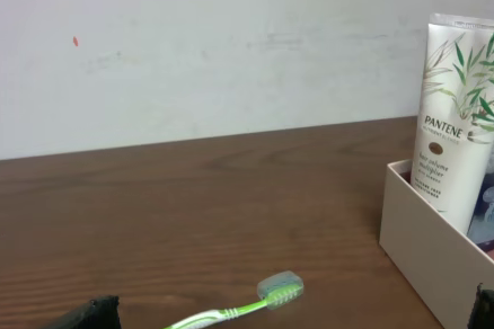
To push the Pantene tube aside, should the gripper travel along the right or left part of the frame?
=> right
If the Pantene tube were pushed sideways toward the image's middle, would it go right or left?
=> left
